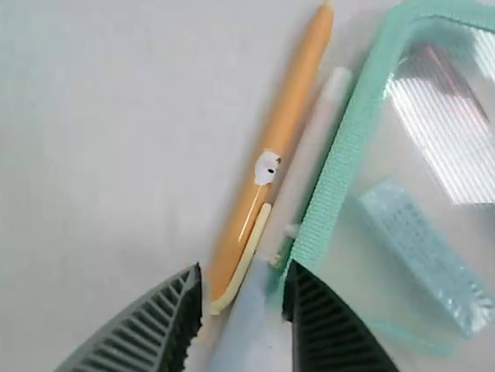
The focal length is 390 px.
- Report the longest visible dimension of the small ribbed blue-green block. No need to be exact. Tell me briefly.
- Around 7 cm long.
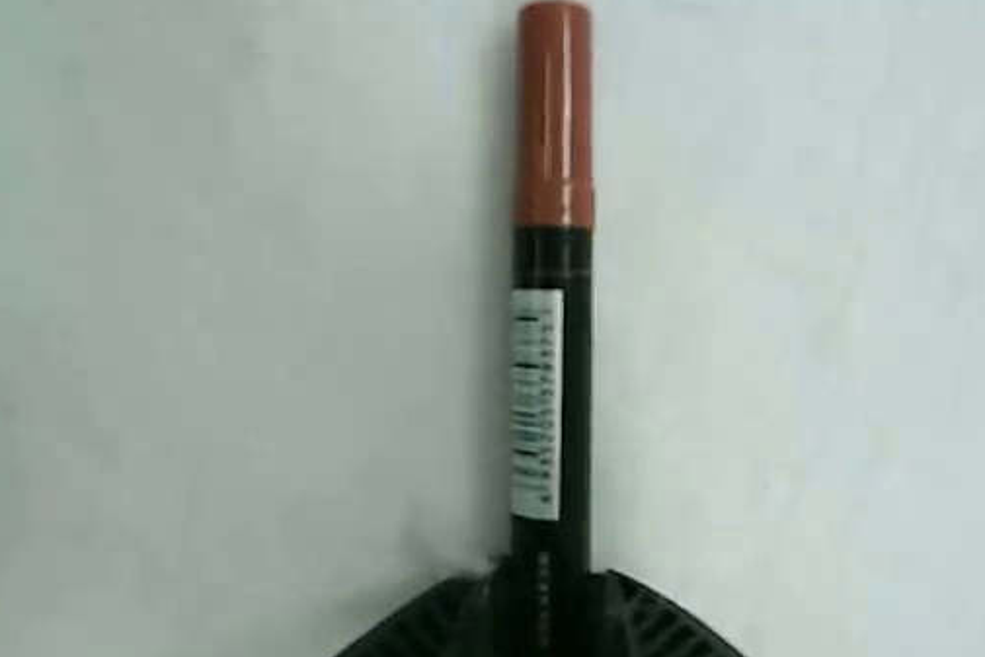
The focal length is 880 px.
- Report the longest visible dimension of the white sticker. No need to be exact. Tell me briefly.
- Around 3 cm long.
